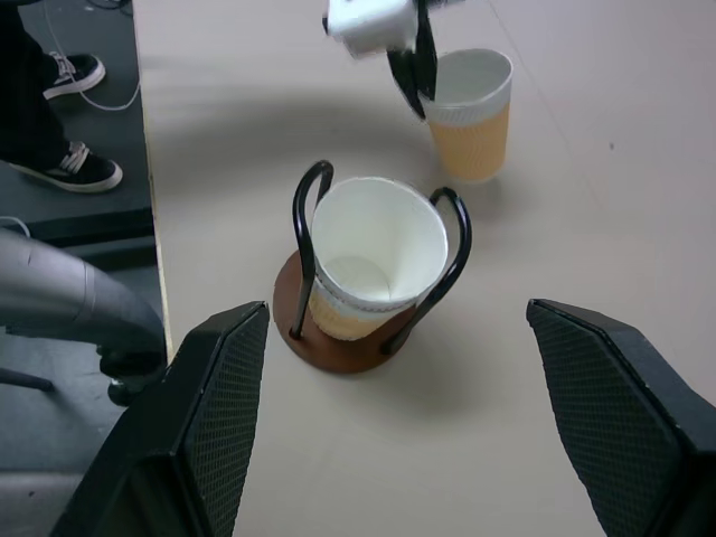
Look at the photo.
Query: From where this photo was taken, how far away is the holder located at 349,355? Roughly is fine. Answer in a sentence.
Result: The holder located at 349,355 has a depth from the camera of 30 cm.
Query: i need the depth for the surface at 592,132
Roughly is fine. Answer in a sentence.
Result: The camera sees the surface at 592,132 at a depth of 46 cm.
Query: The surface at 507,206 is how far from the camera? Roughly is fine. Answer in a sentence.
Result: The photo places the surface at 507,206 at a depth of 40 cm.
